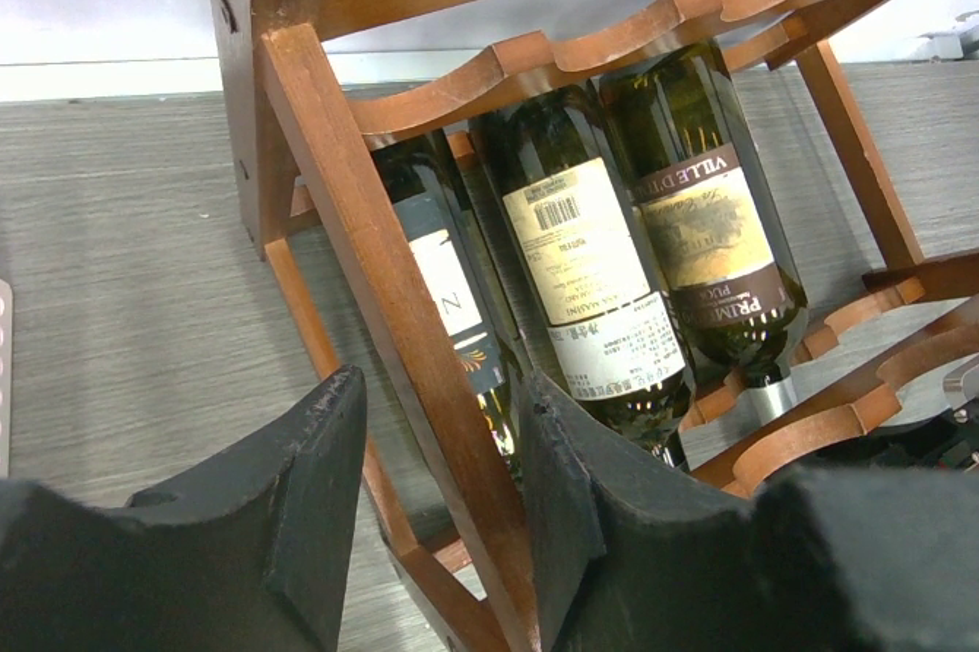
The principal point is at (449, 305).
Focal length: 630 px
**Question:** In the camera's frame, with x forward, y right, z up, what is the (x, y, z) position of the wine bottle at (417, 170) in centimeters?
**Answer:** (30.4, -1.6, 6.5)

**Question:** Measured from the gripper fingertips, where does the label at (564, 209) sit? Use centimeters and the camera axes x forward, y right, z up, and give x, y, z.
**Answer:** (18.1, 6.3, 6.8)

